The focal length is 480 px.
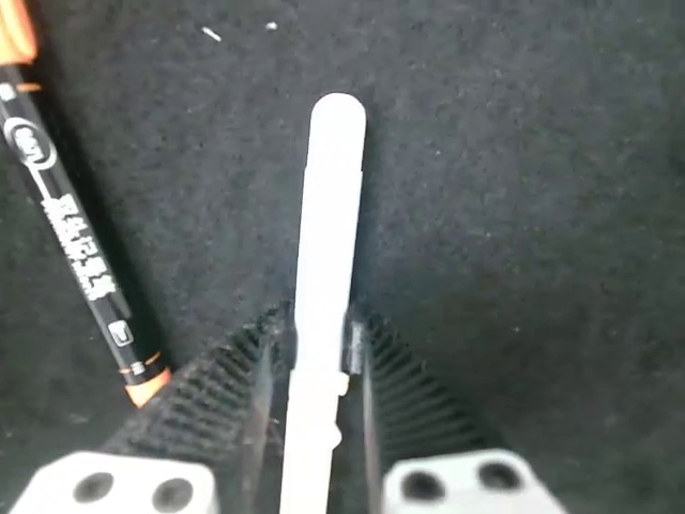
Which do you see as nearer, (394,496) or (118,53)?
(394,496)

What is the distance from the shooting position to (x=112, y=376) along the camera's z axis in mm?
138

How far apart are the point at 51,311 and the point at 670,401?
0.543 feet

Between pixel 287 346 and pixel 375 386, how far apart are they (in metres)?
0.028

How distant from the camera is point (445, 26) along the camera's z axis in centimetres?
10.6

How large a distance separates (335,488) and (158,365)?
2.59 inches

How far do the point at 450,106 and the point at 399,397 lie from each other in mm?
65

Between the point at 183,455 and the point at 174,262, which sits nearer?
the point at 183,455

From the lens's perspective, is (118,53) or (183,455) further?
(118,53)

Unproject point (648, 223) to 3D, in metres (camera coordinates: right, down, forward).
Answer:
(0.072, -0.006, 0.113)

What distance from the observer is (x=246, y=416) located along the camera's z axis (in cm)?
9.5

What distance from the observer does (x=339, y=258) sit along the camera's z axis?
0.123 metres

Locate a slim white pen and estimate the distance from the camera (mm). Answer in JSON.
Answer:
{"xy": [330, 225], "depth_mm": 119}

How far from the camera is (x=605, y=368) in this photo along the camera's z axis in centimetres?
12.5

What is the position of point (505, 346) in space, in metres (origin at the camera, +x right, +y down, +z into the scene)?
(0.044, 0.025, 0.126)

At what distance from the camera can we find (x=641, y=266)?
116 millimetres

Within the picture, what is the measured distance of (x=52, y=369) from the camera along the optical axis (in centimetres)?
13.9

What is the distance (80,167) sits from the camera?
0.123 m
